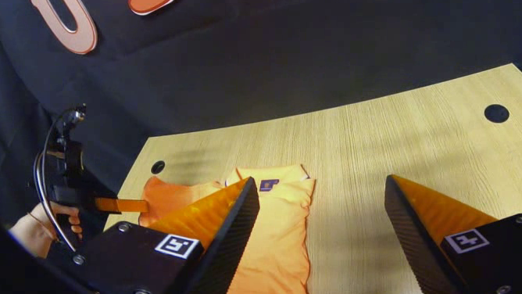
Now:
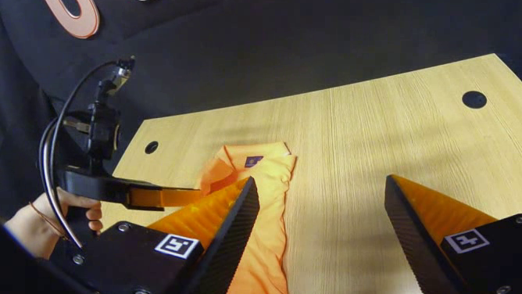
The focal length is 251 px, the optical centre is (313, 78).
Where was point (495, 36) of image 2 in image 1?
[513, 46]
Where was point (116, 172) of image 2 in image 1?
[121, 191]
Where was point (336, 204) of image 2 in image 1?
[361, 229]
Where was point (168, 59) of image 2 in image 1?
[172, 75]
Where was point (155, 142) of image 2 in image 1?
[161, 161]
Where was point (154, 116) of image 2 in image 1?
[159, 134]
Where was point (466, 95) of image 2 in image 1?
[487, 109]
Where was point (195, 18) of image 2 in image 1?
[201, 33]
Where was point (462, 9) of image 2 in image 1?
[483, 20]
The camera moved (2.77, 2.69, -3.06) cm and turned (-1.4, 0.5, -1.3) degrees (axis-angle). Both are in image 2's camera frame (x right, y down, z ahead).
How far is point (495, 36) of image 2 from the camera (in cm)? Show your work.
Match in image 1: (513, 46)
Lens distortion: too large to triangulate
Estimated depth ≈ 45.3 cm
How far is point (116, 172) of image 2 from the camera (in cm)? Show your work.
Match in image 1: (121, 191)
Lens distortion: too large to triangulate
Estimated depth ≈ 52.2 cm
